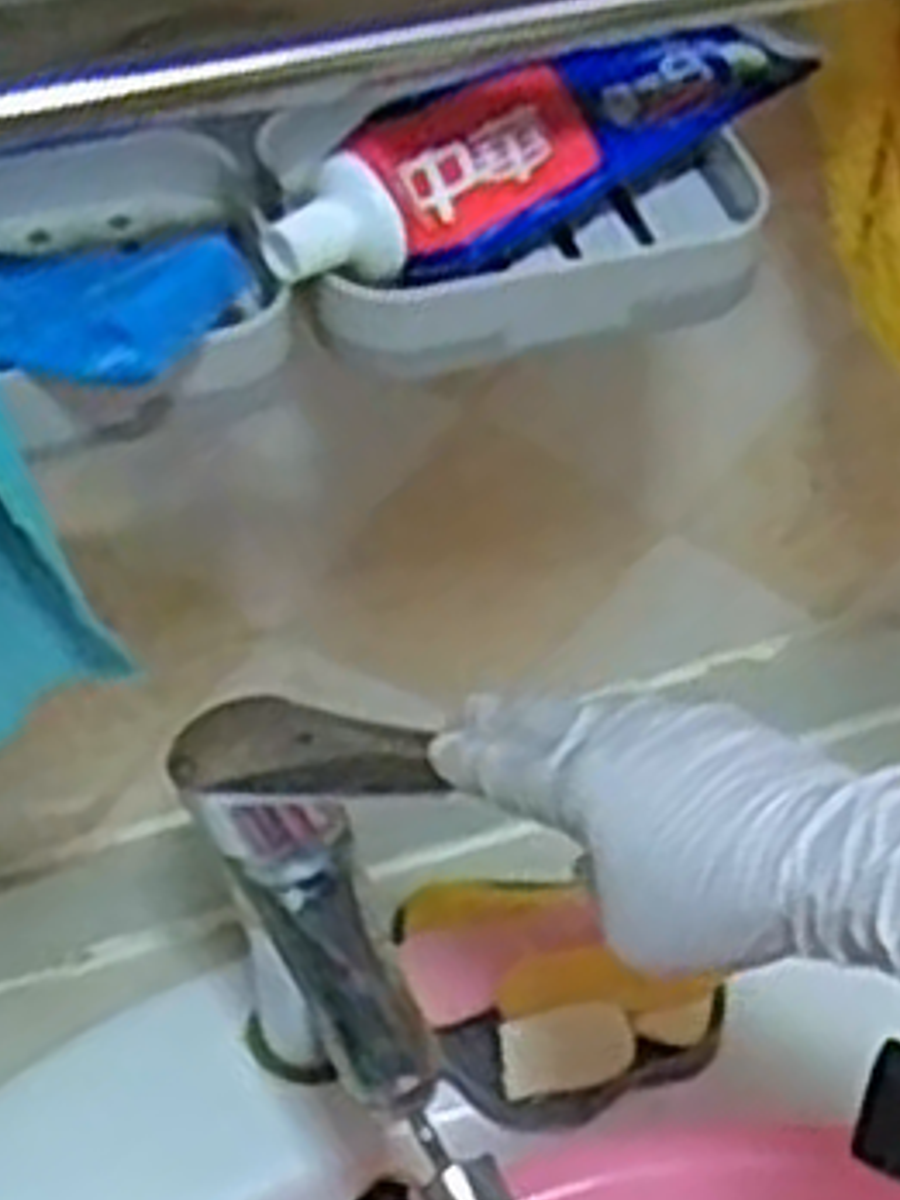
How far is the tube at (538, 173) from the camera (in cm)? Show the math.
Opposite edges: (262, 249), (817, 63)
Actual size: about 15.9 cm
Size in the image = sqrt((817 - 262)^2 + (249 - 63)^2) = 585 px
Focal length: about 2180 px
Depth = focal length * actual size / size in the image = 2180 * 15.9 / 585 = 59.3 cm
